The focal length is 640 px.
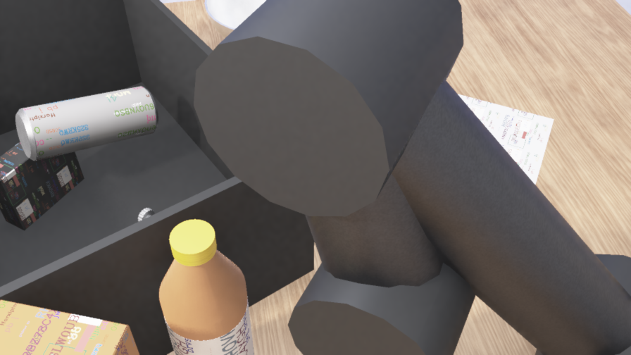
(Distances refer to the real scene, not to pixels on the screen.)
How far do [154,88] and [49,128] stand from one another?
0.225 meters

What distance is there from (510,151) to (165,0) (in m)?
2.145

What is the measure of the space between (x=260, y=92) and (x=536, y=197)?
191 mm

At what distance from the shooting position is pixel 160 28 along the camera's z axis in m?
0.710

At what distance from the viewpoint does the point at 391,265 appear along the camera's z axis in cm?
36.2

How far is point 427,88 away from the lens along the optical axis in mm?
307

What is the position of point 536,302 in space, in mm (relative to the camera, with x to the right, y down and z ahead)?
(141, 79, 404)

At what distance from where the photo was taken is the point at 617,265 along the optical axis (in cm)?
51.0

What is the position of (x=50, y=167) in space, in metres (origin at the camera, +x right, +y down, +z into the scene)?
(-0.284, -0.010, 0.681)

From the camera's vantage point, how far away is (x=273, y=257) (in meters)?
0.593

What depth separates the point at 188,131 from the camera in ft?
2.576

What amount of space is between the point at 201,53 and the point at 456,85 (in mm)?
389

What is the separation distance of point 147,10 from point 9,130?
24.3 cm

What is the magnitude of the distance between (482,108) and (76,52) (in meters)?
0.521

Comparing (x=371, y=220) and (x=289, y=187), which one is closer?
(x=289, y=187)

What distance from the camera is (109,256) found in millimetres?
462

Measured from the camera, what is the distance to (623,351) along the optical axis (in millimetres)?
455

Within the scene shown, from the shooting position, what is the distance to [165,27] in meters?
0.696

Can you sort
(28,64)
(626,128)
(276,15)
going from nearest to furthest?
(276,15) → (28,64) → (626,128)

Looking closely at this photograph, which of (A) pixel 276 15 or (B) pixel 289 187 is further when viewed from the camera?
(B) pixel 289 187

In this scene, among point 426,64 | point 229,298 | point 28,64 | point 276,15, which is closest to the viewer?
point 276,15

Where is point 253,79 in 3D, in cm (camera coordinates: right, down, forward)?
(-2.7, -4.3, 28.1)
